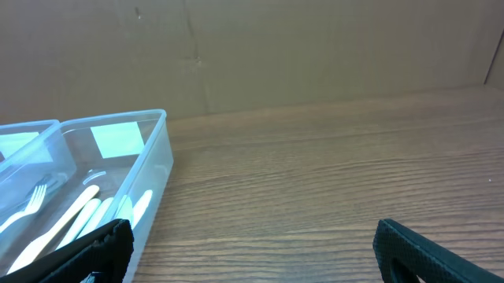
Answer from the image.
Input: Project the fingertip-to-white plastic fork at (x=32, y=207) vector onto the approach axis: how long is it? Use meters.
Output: about 0.229 m
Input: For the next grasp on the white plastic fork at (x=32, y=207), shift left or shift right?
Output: left
